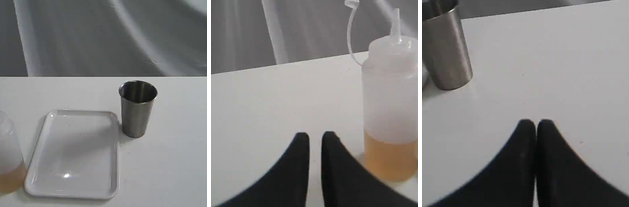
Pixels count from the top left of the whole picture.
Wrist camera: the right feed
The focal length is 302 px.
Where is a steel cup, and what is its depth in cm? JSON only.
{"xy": [436, 41], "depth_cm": 41.2}
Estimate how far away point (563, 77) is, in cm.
45.4
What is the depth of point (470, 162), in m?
0.34
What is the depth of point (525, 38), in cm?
57.8
